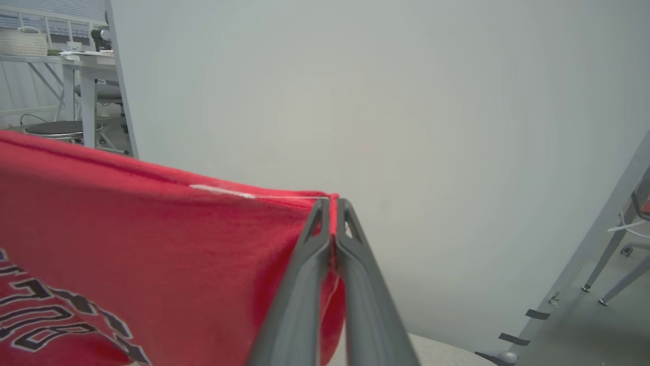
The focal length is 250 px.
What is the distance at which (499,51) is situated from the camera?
15.89 inches

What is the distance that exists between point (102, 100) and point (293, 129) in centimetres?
206.5

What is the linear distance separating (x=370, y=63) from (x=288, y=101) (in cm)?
19.6

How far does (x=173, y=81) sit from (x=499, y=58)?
74.3 cm

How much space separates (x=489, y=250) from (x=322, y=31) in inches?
22.34

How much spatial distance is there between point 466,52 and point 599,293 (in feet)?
5.035

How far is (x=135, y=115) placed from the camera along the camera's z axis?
2.476 ft

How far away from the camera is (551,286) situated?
1.676ft

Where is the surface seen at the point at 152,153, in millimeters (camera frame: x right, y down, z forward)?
(-557, -96, 792)

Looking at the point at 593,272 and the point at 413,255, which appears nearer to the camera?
the point at 413,255

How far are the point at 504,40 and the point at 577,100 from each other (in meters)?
0.154

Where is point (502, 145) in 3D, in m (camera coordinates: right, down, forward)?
(0.324, -0.068, 0.451)

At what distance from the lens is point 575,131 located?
1.330 feet

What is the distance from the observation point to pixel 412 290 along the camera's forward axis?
630 mm

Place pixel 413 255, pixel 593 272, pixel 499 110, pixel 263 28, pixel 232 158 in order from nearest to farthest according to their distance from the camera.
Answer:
pixel 499 110
pixel 263 28
pixel 413 255
pixel 232 158
pixel 593 272

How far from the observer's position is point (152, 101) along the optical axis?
27.90 inches

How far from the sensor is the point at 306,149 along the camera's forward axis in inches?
23.34

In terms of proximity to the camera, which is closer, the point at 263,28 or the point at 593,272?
the point at 263,28

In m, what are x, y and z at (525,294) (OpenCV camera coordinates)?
(0.441, 0.246, 0.537)

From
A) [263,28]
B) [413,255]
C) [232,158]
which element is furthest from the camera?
[232,158]

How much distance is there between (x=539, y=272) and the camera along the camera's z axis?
0.509 m

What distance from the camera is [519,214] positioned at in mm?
483

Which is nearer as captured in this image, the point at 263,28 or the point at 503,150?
the point at 503,150
